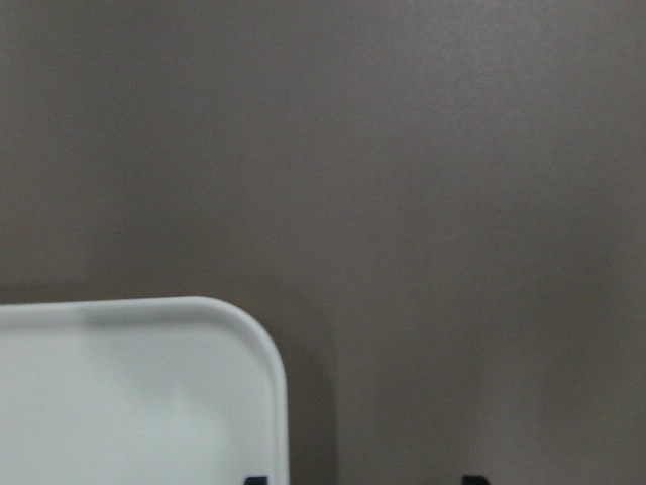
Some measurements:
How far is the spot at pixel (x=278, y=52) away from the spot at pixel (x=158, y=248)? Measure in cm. 9.1 cm
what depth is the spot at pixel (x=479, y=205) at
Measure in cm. 17.7 cm
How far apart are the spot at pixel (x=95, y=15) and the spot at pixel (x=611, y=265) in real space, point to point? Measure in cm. 22.6 cm
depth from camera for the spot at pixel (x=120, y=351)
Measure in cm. 18.0 cm
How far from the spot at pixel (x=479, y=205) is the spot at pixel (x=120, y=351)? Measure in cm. 14.8 cm
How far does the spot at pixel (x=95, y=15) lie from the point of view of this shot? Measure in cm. 19.3 cm
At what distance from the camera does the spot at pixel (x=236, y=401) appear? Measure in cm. 17.5 cm
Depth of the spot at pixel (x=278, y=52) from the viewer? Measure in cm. 18.6 cm
